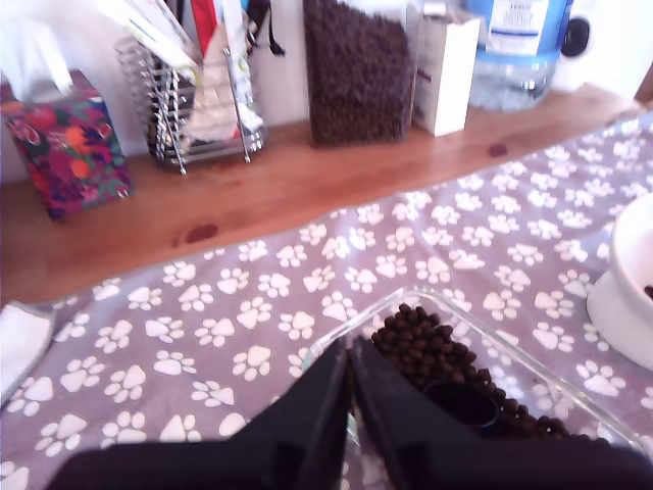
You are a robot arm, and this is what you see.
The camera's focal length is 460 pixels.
does the back wooden ledge near (255,195) sit further than 100 centimeters away from the lens
Answer yes or no.
=> No
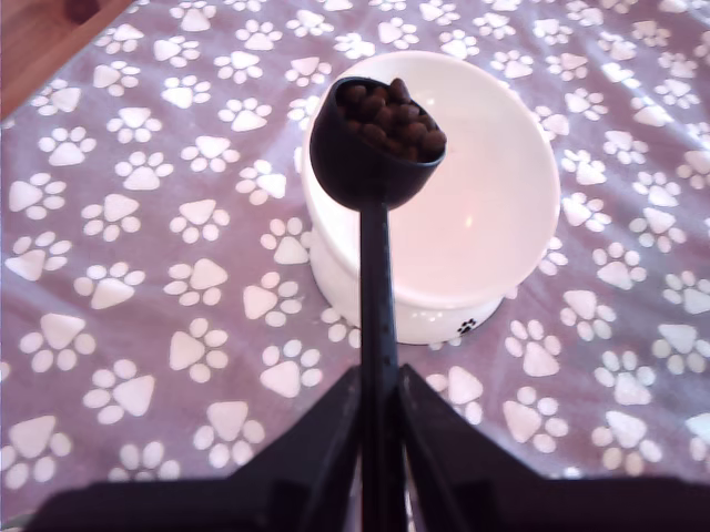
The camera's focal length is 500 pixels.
does the spoon near (375,167) sit further than 40 centimeters away from the lens
Answer yes or no.
=> No
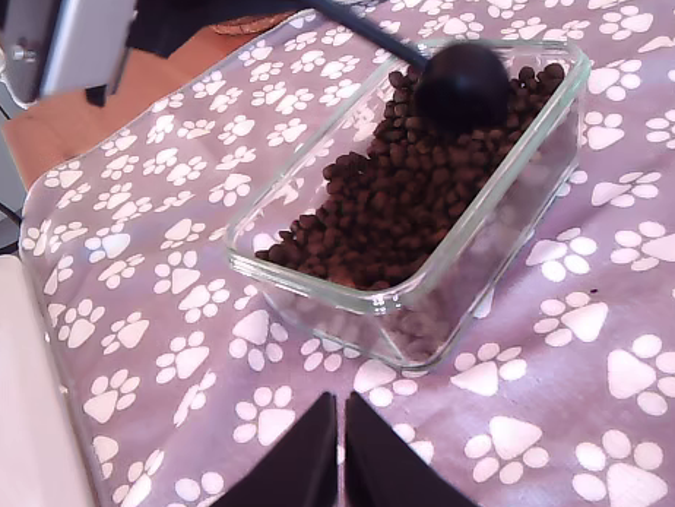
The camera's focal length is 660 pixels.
does the dish near (437,316) sit further than 10 centimeters away from the lens
Answer yes or no.
=> Yes
